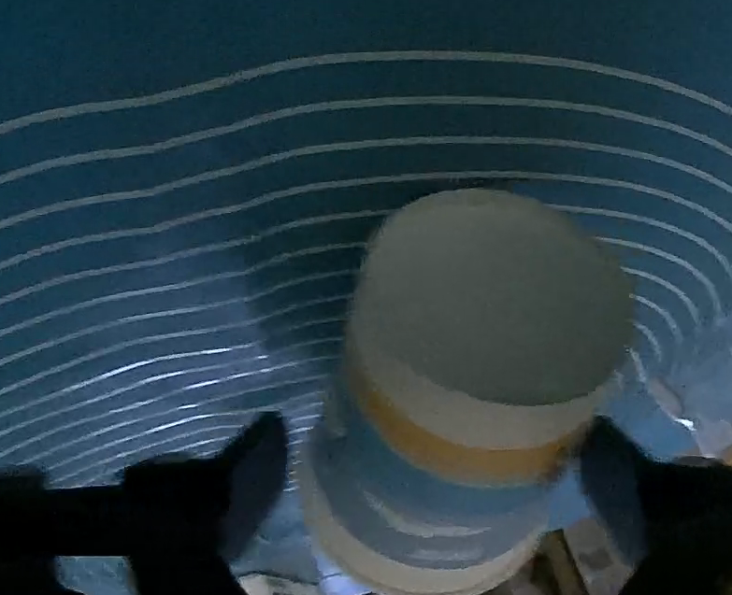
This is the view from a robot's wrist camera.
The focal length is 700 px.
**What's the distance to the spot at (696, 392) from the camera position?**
24.7 centimetres

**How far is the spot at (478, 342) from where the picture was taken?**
9.3 centimetres

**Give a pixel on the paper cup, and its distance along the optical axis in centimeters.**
(466, 389), 8.9 centimetres

